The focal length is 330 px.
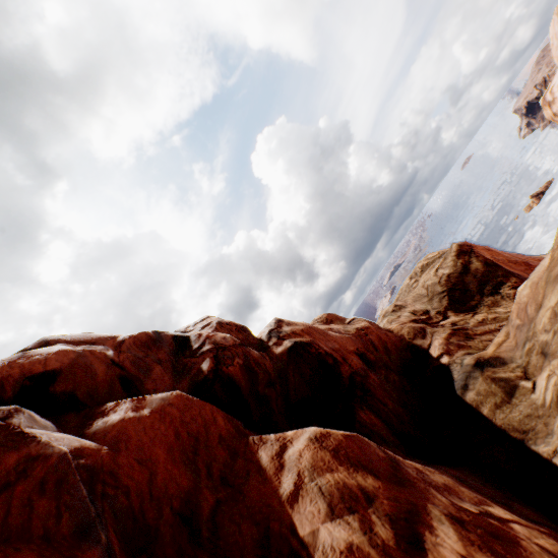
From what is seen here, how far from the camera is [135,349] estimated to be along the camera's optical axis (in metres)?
8.74

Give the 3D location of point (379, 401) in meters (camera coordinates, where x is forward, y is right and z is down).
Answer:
(9.95, 3.19, 3.92)

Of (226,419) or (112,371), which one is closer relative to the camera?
(226,419)

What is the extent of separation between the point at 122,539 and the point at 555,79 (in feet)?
145

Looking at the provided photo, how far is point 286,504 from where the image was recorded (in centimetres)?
440

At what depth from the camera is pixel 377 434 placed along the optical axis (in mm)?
8505

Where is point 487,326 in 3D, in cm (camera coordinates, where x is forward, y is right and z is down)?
(1301, 865, 202)

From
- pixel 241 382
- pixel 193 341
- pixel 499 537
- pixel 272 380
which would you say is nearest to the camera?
pixel 499 537

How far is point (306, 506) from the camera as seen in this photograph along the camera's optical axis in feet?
13.9

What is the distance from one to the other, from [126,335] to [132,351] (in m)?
0.54

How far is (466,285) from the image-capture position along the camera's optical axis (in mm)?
16127

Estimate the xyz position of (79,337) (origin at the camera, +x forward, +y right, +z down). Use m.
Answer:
(8.16, -4.88, 1.49)

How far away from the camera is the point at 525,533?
409cm

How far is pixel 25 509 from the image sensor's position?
2594 millimetres

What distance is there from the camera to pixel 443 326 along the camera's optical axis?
14.7 meters

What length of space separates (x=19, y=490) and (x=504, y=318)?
1570 cm

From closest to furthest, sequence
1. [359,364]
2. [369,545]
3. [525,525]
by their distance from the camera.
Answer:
[369,545]
[525,525]
[359,364]

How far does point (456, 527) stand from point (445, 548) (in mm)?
476

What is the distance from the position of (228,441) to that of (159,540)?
2094 mm

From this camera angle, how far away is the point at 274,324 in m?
13.2

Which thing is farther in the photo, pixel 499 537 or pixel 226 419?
pixel 226 419

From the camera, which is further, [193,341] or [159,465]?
[193,341]

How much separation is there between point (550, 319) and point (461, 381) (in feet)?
10.7
